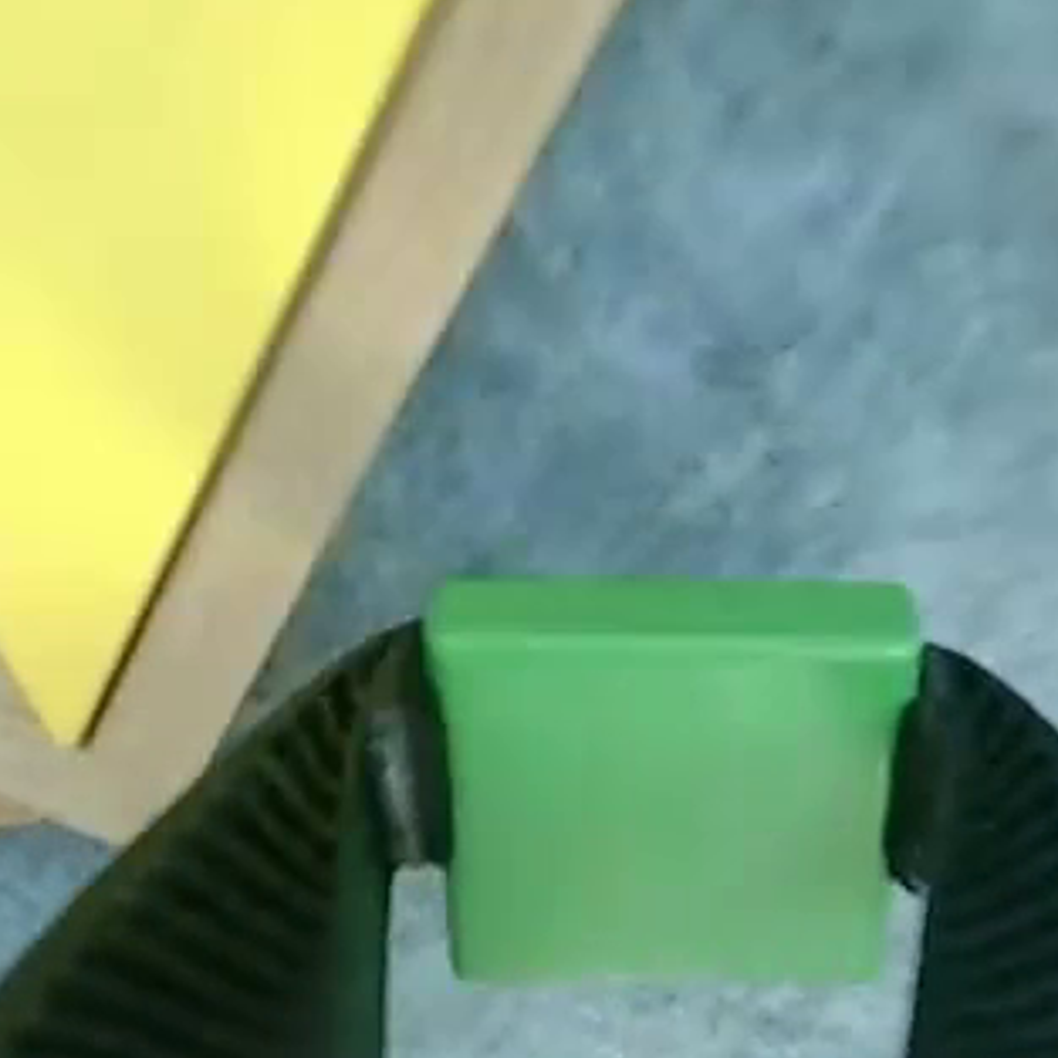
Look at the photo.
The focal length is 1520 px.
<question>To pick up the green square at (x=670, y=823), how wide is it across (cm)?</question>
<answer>Roughly 3.4 cm.</answer>
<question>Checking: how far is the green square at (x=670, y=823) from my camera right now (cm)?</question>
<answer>About 11.9 cm.</answer>
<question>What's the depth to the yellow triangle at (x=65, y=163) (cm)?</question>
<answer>That's 11.2 cm.</answer>
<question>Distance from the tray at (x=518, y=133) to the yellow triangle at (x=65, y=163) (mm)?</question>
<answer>About 33 mm apart.</answer>
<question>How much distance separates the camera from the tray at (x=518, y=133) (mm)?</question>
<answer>About 109 mm from the camera.</answer>
